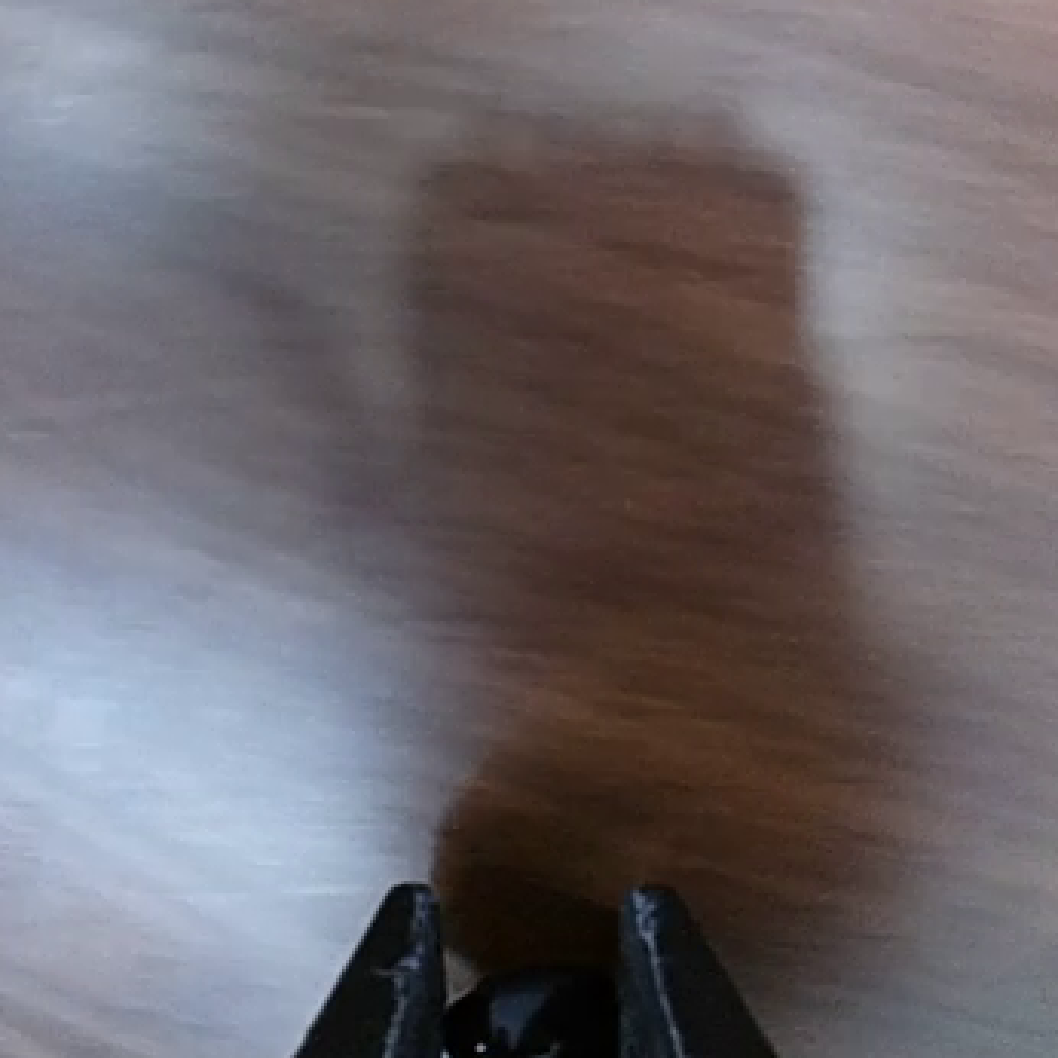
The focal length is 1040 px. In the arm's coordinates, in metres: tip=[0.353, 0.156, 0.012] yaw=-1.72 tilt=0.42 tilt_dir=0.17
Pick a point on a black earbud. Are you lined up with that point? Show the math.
Black earbud: pixel (533, 1038)
Where the gripper would land: (532, 937)
Offset right in the image ≈ 0.001 m
Offset up in the image ≈ -0.006 m
Image right, in the arm's axes = (cos(yaw), sin(yaw)) = (cos(-1.72), sin(-1.72)) = (-0.149, -0.989)
Image up, in the arm's axes = (-sin(yaw), cos(yaw)) = (0.989, -0.149)
Move = offset right × image right + offset up × image up = 0.001 × (-0.149, -0.989) + (-0.006) × (0.989, -0.149) = (-0.006, 0.000) m
Goal = tip + move = (0.353, 0.156) + (-0.006, 0.000) = (0.347, 0.156) m
Length of the move = √((-0.006)² + 0.000²) = 0.006 m
Lined up (within 0.02 m)? 0.006 < 0.02, so yes
